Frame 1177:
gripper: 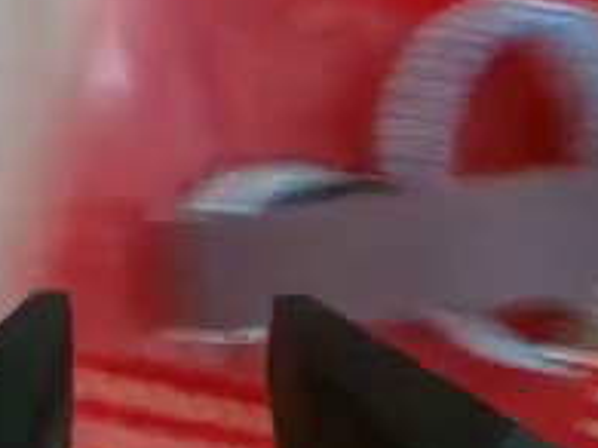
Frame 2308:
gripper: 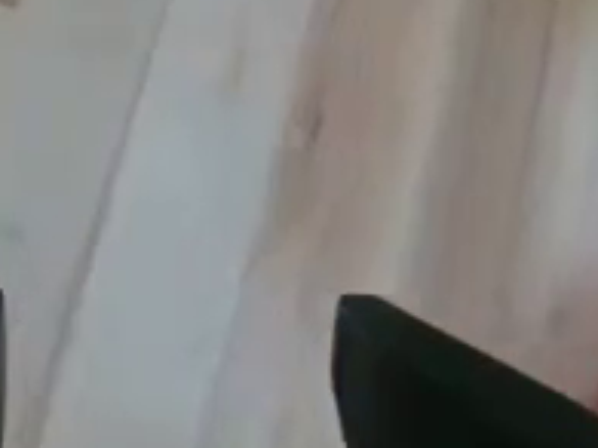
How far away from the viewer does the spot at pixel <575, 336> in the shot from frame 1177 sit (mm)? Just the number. 205
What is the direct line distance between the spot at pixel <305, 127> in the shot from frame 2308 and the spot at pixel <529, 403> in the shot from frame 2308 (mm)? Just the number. 231
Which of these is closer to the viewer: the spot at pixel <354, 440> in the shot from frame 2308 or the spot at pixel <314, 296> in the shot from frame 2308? spot at pixel <354, 440> in the shot from frame 2308
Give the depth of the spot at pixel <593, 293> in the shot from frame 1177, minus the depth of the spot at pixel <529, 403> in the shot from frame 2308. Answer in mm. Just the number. 103
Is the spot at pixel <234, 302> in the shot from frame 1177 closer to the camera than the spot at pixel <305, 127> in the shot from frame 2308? Yep
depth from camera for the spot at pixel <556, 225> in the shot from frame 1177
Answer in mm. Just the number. 184
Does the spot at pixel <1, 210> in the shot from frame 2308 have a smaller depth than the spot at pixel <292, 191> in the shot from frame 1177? Nope
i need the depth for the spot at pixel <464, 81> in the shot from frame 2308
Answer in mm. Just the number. 330
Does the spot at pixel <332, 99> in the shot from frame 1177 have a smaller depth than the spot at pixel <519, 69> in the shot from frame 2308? Yep
